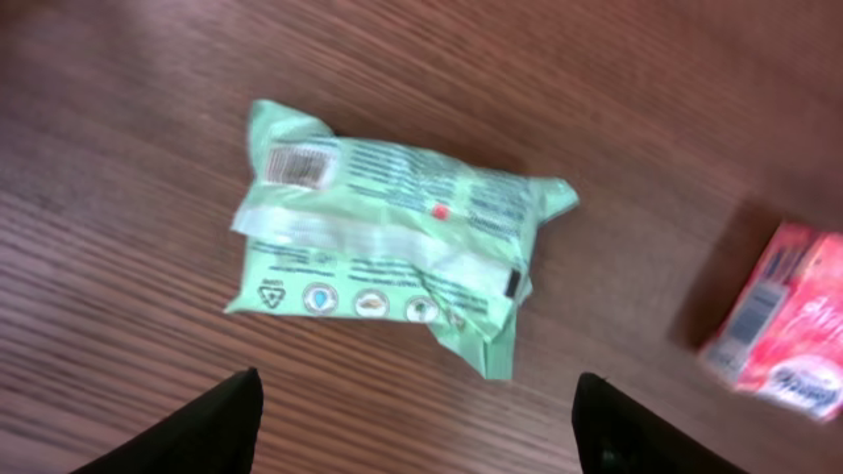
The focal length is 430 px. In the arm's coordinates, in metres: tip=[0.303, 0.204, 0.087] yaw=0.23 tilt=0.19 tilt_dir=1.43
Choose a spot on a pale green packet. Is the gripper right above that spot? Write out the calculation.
Pale green packet: at (390, 229)
Spot straight below the gripper: (405, 285)
Error right in the picture: about -0.006 m
Error up in the picture: about 0.022 m
Picture right, in the arm's axes = (cos(yaw), sin(yaw)) = (cos(0.23), sin(0.23)) = (0.974, 0.228)
Picture up, in the arm's axes = (-sin(yaw), cos(yaw)) = (-0.228, 0.974)
Move = error right * picture right + error up * picture up = -0.006 * (0.974, 0.228) + 0.022 * (-0.228, 0.974) = (-0.011, 0.020) m
Goal = tip + move = (0.303, 0.204) + (-0.011, 0.020) = (0.292, 0.224) m
Distance to move = sqrt((-0.011)^2 + 0.020^2) = 0.023 m
Lined up (within 0.02 m)? 0.023 >= 0.02, so no
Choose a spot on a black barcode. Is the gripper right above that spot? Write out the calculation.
Black barcode: at (756, 311)
Spot straight below the gripper: (405, 285)
Error right in the picture: about 0.149 m
Error up in the picture: about -0.017 m
Picture right, in the arm's axes = (cos(yaw), sin(yaw)) = (cos(0.23), sin(0.23)) = (0.974, 0.228)
Picture up, in the arm's axes = (-sin(yaw), cos(yaw)) = (-0.228, 0.974)
Move = error right * picture right + error up * picture up = 0.149 * (0.974, 0.228) + (-0.017) * (-0.228, 0.974) = (0.149, 0.017) m
Goal = tip + move = (0.303, 0.204) + (0.149, 0.017) = (0.452, 0.221) m
Distance to move = sqrt(0.149^2 + 0.017^2) = 0.150 m
Lined up (within 0.02 m)? 0.150 >= 0.02, so no
